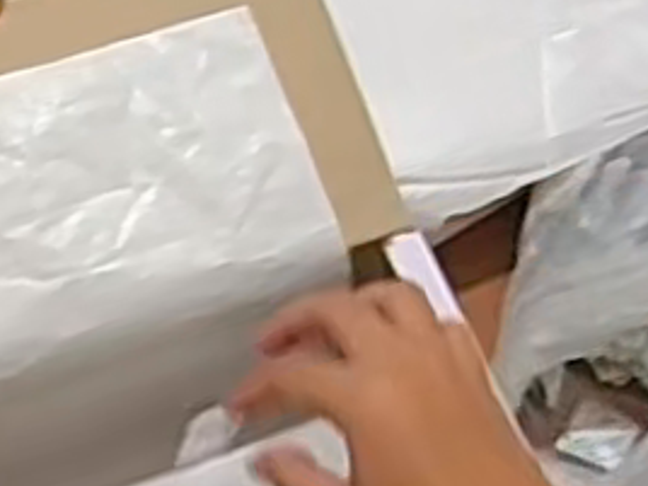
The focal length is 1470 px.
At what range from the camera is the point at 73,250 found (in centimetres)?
58.3

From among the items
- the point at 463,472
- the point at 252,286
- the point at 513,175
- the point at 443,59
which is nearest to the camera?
the point at 463,472

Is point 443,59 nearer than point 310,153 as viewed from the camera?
No

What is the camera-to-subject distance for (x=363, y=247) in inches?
23.71

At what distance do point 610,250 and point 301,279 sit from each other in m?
0.143

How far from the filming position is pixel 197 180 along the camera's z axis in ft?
1.972

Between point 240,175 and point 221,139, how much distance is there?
1.8 cm

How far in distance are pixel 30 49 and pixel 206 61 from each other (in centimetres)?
7.4

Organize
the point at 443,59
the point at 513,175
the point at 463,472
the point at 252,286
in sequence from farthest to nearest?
the point at 443,59, the point at 513,175, the point at 252,286, the point at 463,472

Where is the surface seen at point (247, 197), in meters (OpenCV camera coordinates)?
(-0.031, -0.019, 0.594)

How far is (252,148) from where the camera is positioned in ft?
1.987

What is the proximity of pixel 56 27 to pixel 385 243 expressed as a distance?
0.166m

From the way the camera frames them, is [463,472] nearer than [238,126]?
Yes

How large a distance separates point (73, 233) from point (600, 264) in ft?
0.755

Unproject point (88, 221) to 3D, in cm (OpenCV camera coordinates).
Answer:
(-9.5, -0.9, 58.8)

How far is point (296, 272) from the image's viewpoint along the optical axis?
0.603m

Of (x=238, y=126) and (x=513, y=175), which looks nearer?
(x=238, y=126)

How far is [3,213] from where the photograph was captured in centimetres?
58.0

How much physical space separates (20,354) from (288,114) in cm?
14.8

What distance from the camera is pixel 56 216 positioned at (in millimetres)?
584

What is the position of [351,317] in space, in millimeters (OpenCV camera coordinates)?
(10, 27, 532)

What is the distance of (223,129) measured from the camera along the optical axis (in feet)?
1.993

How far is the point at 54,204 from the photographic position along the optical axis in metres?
0.585
